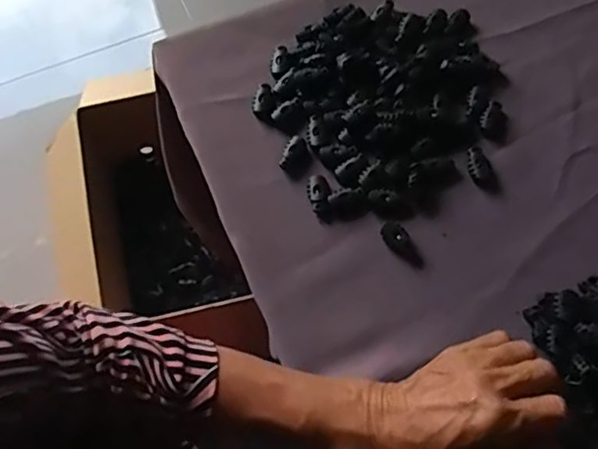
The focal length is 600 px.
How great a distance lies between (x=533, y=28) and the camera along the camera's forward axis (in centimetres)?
50.8

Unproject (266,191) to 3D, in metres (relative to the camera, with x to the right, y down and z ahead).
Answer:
(-0.025, -0.026, 0.462)

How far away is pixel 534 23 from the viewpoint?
50.9 cm

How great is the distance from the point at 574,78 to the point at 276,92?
24.6 centimetres

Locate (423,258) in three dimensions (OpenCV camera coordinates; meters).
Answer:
(0.091, 0.025, 0.438)

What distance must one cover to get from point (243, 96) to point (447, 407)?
29.1 cm

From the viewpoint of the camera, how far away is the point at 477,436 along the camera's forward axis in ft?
1.039

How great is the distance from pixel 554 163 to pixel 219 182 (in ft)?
0.860

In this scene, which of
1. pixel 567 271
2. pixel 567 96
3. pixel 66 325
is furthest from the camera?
pixel 567 96

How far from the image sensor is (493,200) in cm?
45.4

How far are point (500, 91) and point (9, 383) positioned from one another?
0.405 m

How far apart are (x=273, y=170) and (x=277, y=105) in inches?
2.18

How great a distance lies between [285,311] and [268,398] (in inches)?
3.49

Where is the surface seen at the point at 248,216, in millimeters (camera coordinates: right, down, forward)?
(-39, -6, 456)

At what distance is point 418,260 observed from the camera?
0.437 meters

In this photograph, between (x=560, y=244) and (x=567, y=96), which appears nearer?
(x=560, y=244)

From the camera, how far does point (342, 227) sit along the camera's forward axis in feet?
1.473

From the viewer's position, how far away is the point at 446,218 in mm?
448

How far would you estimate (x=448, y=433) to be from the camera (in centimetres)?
32.7

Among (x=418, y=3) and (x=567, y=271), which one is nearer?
(x=567, y=271)

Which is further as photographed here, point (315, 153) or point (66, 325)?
point (315, 153)

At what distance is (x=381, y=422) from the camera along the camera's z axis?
35.0 cm

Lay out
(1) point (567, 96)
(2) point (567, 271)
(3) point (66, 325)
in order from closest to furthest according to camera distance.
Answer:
(3) point (66, 325)
(2) point (567, 271)
(1) point (567, 96)
